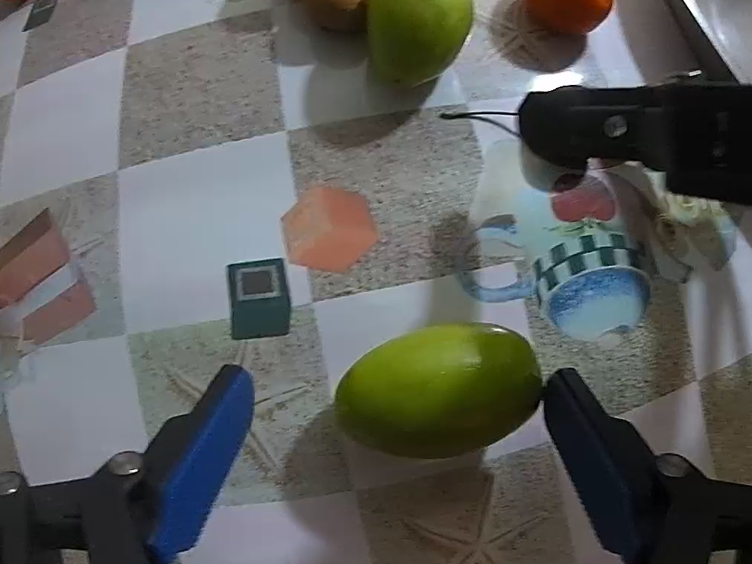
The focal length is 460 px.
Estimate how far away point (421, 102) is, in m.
0.16
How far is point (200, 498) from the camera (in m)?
0.08
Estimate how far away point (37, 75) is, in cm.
15.4
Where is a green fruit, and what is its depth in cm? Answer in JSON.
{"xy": [446, 390], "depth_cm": 10.8}
